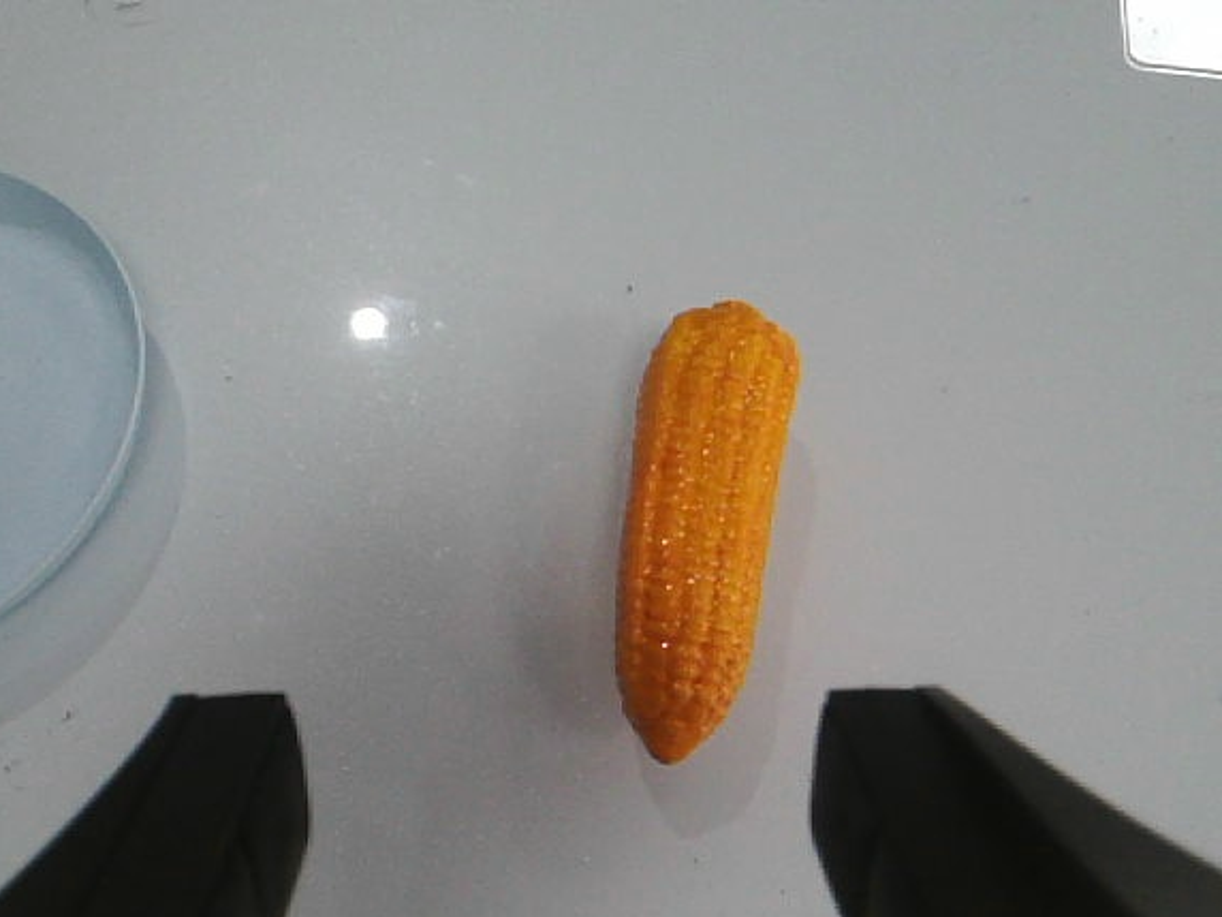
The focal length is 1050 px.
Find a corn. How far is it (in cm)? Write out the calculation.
Pixel: (718, 390)
Edge pixels: (656, 758), (733, 303)
Span in pixels = √((733 - 656)² + (758 - 303)²) = 461 px
Real span ≈ 13.5 cm
Depth = focal length × real span / span in pixels = 1050 × 13.5 / 461 = 30.7 cm
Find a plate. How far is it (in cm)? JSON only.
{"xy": [1, 347], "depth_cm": 36.2}
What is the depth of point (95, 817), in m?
0.090
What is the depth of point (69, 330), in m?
0.364
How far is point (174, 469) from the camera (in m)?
0.343
